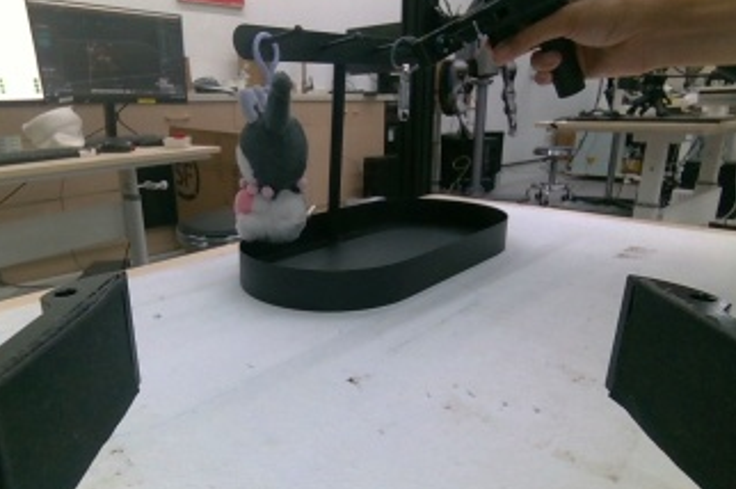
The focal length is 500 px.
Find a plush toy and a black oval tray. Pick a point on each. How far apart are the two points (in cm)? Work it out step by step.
Plush toy: at (273, 145), depth ≈ 36.5 cm
Black oval tray: at (373, 250), depth ≈ 47.6 cm
Gap across the image ≈ 11.3 cm
Depth gap = 47.6 − 36.5 = 11.1 cm
Straight-line distance = √(gap across the image² + depth gap²) = √(11.3² + 11.1²) = 15.8 cm
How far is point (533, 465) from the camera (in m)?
0.190
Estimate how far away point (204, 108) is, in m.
2.614
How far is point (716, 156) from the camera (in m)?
2.266
